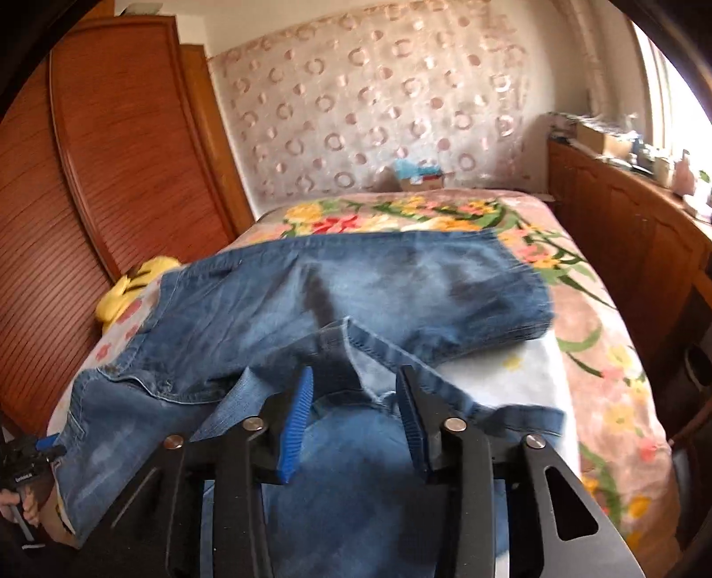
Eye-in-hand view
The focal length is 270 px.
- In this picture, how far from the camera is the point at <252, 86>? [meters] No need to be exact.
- 1.56 meters
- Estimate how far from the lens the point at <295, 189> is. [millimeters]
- 2076 millimeters
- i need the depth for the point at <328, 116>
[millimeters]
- 1650 millimeters
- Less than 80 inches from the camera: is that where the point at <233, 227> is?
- yes
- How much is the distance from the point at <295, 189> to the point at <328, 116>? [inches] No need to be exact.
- 26 inches
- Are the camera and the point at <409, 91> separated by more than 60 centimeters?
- yes
